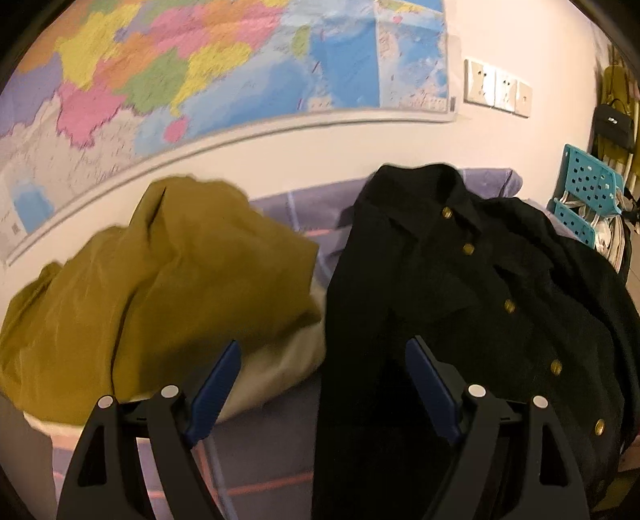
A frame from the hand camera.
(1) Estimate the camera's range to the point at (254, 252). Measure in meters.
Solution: Maybe 0.172 meters.
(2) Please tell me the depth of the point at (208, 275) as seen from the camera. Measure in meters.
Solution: Depth: 0.151 meters.
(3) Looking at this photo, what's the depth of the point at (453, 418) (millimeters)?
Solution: 59 millimeters, roughly.
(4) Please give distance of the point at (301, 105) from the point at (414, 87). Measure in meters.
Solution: It's about 0.178 meters.
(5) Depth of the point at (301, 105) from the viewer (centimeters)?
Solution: Depth: 28.1 centimeters.
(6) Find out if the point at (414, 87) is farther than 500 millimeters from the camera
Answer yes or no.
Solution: no
